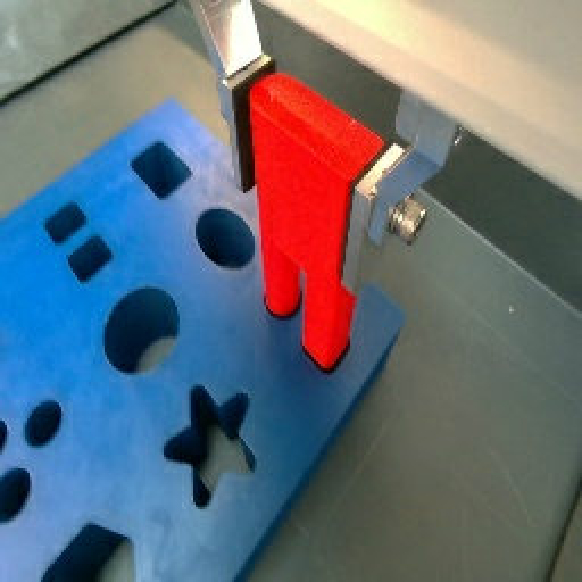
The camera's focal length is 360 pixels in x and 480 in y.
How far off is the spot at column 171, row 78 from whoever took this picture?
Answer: about 387 mm
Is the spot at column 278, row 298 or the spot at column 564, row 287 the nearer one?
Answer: the spot at column 278, row 298
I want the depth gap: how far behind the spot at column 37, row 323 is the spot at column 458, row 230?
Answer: about 95 mm
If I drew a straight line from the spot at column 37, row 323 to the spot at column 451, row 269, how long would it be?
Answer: about 287 mm
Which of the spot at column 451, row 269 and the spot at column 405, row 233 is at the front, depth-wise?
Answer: the spot at column 405, row 233
